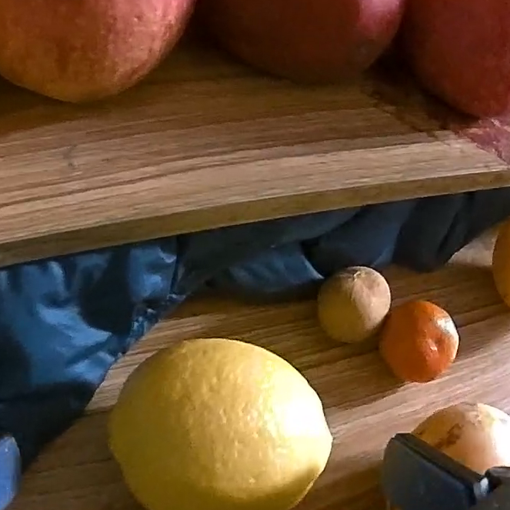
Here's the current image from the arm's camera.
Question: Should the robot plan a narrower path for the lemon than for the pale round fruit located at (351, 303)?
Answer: no

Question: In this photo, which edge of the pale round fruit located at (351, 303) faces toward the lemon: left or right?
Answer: left

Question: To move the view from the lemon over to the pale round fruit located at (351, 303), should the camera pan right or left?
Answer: right

